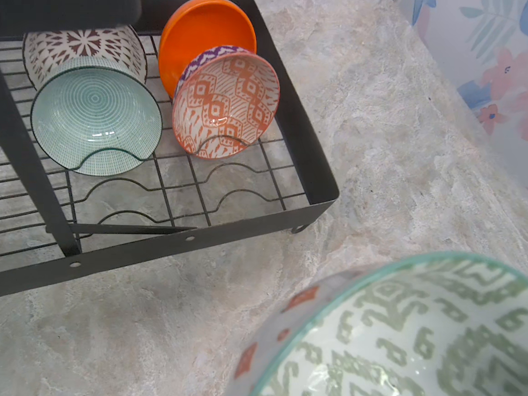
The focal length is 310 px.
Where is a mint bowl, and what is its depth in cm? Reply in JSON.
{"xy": [96, 113], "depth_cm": 30.7}
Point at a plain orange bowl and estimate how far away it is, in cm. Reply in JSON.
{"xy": [204, 28], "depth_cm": 32.9}
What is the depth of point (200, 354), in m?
0.298
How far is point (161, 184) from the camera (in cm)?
34.7
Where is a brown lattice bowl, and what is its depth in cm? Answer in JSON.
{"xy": [83, 47], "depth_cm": 27.3}
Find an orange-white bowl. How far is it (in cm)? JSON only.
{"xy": [224, 103], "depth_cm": 36.2}
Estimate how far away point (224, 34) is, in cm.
34.0
